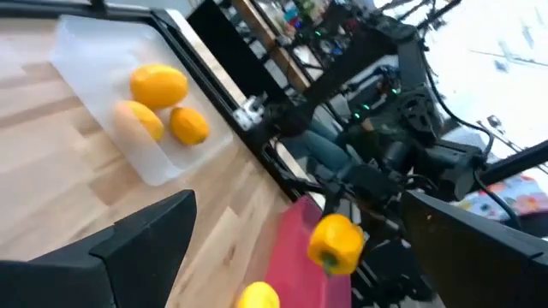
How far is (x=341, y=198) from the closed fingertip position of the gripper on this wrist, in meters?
0.34

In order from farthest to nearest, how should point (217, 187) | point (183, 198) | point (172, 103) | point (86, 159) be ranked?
1. point (217, 187)
2. point (172, 103)
3. point (86, 159)
4. point (183, 198)

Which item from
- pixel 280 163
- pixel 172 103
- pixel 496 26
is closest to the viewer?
pixel 172 103

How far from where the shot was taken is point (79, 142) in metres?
0.36

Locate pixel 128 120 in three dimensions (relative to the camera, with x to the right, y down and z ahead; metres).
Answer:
(-0.198, -0.049, 0.372)

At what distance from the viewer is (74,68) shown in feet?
1.22

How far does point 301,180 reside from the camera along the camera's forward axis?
0.72 meters

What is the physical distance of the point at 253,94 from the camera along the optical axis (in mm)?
1615

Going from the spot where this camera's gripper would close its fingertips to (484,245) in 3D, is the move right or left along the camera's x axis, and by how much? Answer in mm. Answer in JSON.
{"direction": "right", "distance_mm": 43}

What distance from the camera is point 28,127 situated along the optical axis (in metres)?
0.32

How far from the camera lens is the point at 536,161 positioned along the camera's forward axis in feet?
1.83

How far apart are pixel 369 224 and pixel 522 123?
15.780 ft

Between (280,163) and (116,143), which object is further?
(280,163)

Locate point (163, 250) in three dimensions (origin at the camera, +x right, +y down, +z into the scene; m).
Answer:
(-0.033, 0.028, 0.082)

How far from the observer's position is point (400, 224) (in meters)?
0.38

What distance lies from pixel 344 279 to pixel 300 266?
0.14 m

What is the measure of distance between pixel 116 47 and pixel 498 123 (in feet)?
16.47

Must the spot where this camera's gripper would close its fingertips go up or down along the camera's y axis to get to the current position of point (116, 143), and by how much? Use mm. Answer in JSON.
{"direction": "up", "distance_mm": 38}

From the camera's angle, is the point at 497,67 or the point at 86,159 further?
the point at 497,67

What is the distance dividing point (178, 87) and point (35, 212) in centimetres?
27.4

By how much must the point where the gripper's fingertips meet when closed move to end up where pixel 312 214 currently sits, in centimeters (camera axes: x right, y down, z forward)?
(7.8, 12.1, 56.3)

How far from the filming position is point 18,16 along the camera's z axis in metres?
0.38

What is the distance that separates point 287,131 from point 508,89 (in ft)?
15.67

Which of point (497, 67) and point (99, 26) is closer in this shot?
point (99, 26)

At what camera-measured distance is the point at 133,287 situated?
0.223 ft

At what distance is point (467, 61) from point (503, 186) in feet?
8.09

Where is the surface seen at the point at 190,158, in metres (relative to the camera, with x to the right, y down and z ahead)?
(-0.157, 0.004, 0.512)
